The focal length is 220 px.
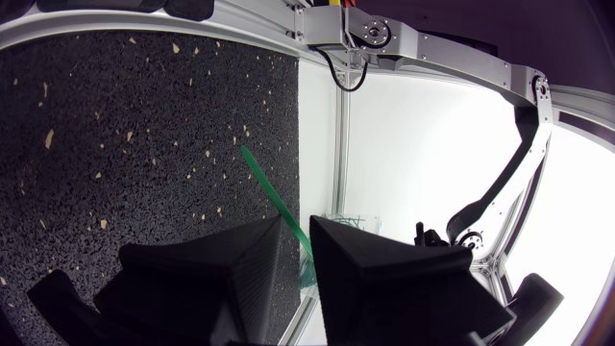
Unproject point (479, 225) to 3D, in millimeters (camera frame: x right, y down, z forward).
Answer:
(262, 92, 225)

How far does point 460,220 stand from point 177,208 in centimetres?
35.9

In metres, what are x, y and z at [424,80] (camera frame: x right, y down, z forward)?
(0.396, -0.258, 0.573)

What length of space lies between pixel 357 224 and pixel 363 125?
32.1cm

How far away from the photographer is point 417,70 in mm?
539

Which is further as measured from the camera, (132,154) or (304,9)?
(304,9)

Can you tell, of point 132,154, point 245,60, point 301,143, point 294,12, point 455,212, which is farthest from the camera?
point 455,212

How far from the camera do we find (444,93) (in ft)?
1.831

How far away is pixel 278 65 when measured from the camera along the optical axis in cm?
26.8

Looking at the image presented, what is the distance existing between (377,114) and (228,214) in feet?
1.962

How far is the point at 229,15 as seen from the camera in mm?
136

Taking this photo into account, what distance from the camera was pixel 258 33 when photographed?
176mm

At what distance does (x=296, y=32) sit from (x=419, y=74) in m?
0.492

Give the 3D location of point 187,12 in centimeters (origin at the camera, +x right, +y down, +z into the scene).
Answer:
(-6.8, -9.1, 9.8)

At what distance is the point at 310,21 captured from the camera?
9.76 inches

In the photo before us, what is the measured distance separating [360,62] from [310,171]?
365 mm

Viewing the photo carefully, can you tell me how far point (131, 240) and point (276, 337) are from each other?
0.442m

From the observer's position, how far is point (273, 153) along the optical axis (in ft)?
0.945

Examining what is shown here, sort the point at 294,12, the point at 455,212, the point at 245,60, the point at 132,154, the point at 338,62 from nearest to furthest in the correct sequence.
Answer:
the point at 132,154, the point at 245,60, the point at 294,12, the point at 338,62, the point at 455,212

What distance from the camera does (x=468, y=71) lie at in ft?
0.681

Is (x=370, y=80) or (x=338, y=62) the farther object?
(x=370, y=80)

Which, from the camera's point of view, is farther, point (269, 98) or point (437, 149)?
point (437, 149)

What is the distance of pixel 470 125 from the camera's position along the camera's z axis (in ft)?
1.805
